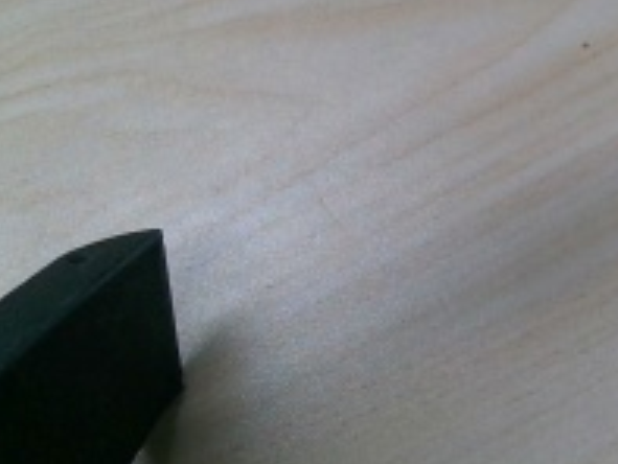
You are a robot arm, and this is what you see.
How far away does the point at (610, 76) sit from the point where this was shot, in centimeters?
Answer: Around 14.8 centimeters.
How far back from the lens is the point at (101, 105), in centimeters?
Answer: Around 16.4 centimeters.
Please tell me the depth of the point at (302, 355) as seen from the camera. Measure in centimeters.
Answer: Around 13.4 centimeters.
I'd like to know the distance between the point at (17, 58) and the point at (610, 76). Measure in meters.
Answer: Around 0.138 meters.
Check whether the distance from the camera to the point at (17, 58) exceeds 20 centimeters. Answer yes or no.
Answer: No.
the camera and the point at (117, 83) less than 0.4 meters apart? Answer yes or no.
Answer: Yes.
